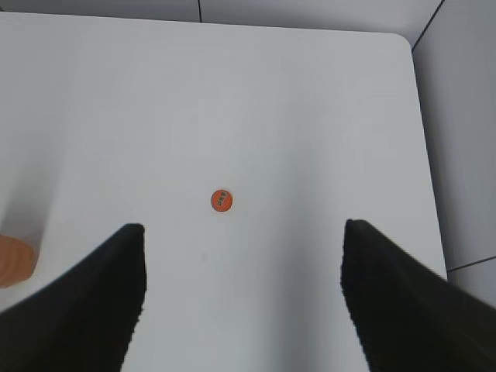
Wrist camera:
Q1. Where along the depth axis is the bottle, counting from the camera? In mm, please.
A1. 453 mm

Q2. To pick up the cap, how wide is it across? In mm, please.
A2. 30 mm

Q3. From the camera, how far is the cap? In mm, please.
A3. 528 mm

